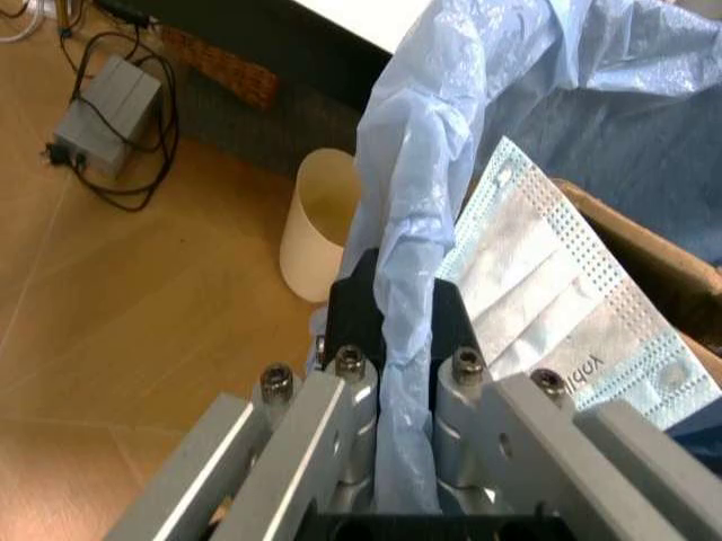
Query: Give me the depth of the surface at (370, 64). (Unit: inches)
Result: Roughly 7.4 inches from the viewpoint.
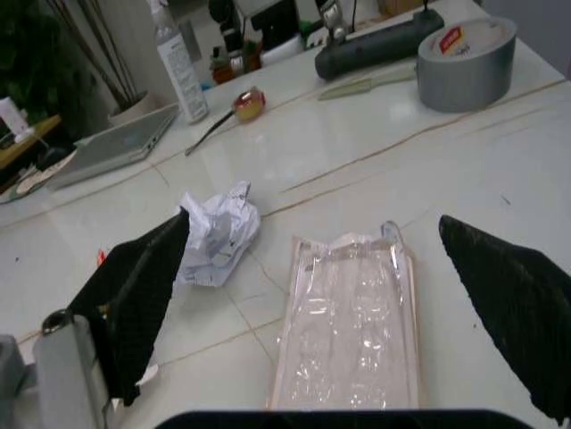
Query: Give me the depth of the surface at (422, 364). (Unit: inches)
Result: Roughly 7.6 inches from the viewpoint.
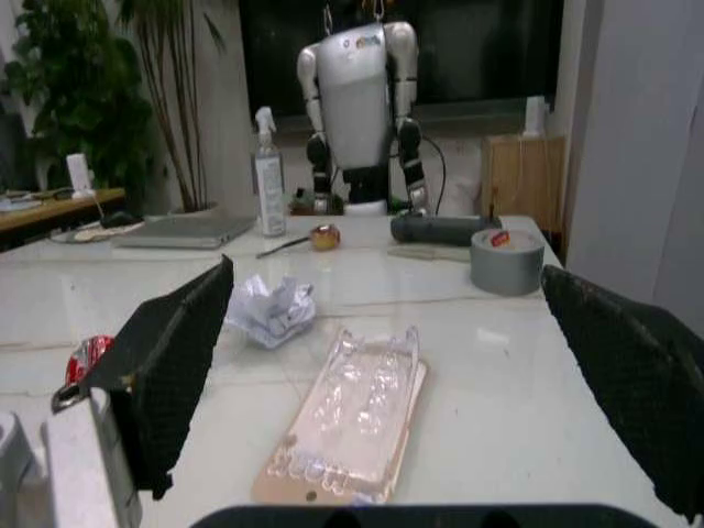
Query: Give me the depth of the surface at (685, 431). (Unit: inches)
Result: Roughly 2.8 inches from the viewpoint.
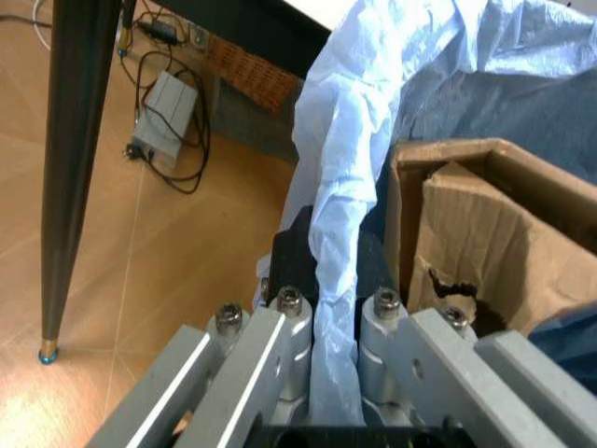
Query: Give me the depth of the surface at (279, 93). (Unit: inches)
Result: Roughly 42.9 inches from the viewpoint.
